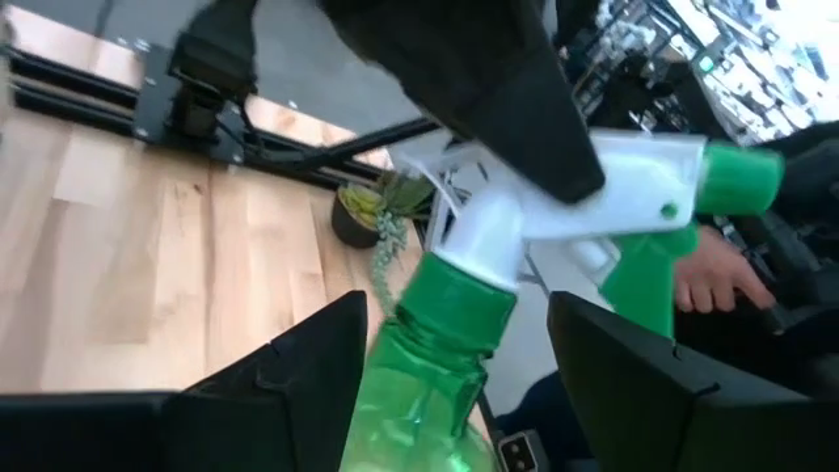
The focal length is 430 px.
The left-right offset of the translucent green plastic spray bottle at (x=624, y=234) with respect to the end effector is four centimetres right.
In the wrist camera view, aligning the jaws with the green cap at (x=743, y=171) takes a move of six centimetres right and four centimetres up.
In the wrist view, the vertical jog that puts the tool tip in line with the translucent green plastic spray bottle at (x=624, y=234) is two centimetres up.
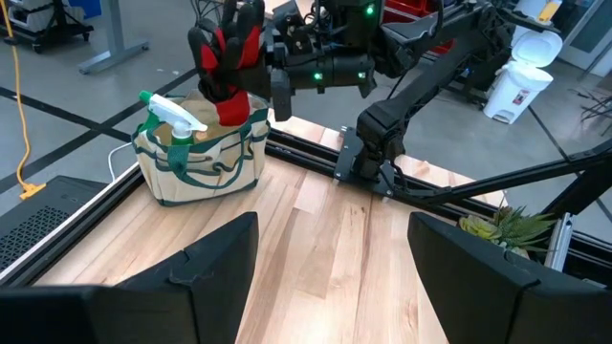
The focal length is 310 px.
The left-right offset of the bag at (x=208, y=168) with respect to the end effector is fifteen centimetres left.
In the wrist camera view, aligning the jaws with the glove at (x=228, y=53) takes a move of eleven centimetres left and seven centimetres up.
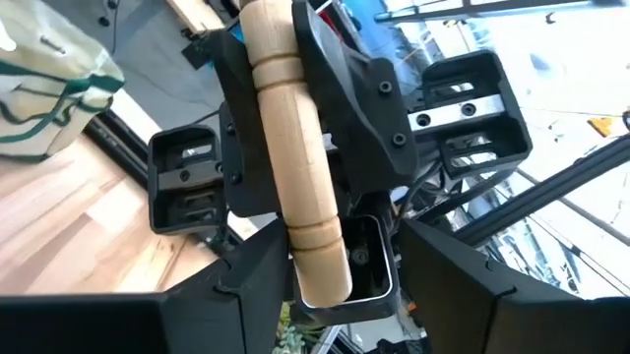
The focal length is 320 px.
The left-right offset of the wooden handle at (x=289, y=117) with respect to the end effector is two centimetres left.
In the wrist camera view, aligning the jaws with the bag at (x=62, y=80) takes a move of twenty-seven centimetres left and four centimetres up.
